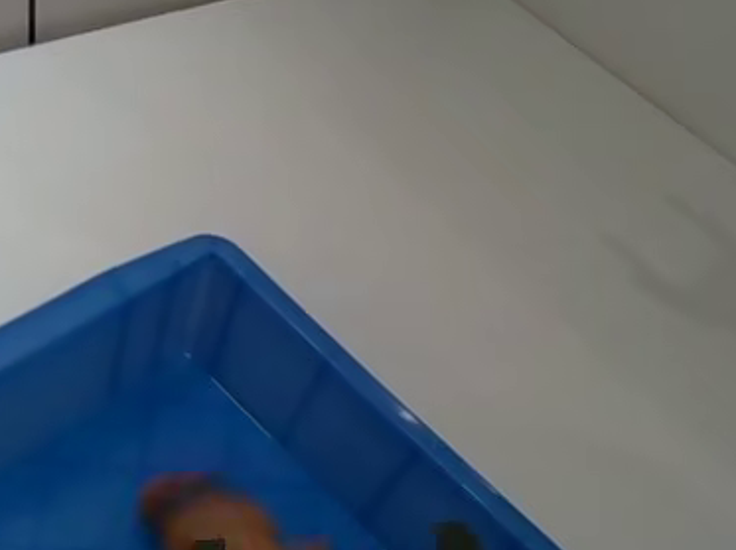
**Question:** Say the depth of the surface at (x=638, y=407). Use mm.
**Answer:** 425 millimeters.

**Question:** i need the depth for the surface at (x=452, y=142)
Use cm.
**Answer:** 53.6 centimeters.

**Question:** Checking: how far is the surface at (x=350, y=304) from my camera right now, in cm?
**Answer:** 39.9 centimeters.

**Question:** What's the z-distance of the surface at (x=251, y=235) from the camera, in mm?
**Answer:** 409 millimeters.

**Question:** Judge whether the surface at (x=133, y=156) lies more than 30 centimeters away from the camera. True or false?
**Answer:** True.

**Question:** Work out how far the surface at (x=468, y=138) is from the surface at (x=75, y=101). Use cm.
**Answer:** 26.0 centimeters.

